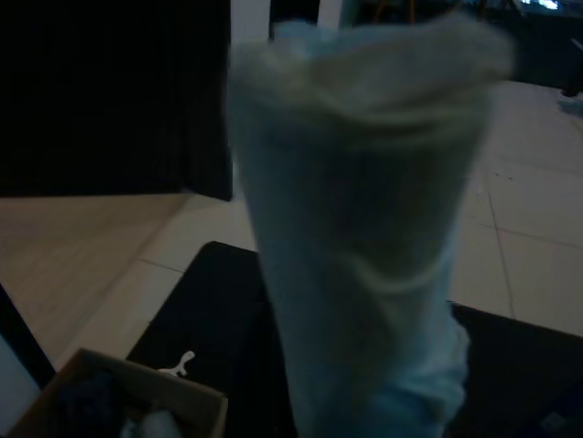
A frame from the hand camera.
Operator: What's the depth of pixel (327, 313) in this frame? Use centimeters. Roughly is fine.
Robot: 7 cm from the camera.
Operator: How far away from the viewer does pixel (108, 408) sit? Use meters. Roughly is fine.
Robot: 0.76 m from the camera.
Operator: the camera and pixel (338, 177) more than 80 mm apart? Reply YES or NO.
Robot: YES.
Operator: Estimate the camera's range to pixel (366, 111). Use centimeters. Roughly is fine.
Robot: Depth: 9 cm.
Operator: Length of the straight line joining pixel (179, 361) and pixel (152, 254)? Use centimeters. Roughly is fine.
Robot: 38 cm or so.
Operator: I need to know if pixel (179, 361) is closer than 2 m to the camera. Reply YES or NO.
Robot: YES.
